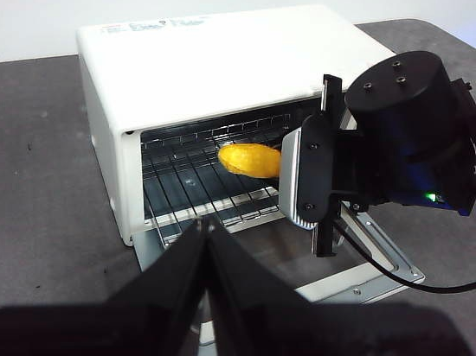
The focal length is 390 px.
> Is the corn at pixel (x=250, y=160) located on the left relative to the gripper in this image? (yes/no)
No
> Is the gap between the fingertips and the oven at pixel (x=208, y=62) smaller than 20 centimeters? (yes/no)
No
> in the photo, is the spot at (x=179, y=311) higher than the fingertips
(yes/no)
No
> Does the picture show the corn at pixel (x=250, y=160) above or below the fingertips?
Above
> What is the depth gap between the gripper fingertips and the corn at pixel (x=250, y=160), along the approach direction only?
8.0 inches
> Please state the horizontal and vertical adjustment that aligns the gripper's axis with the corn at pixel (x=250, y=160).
1.5 inches to the right / 2.1 inches down
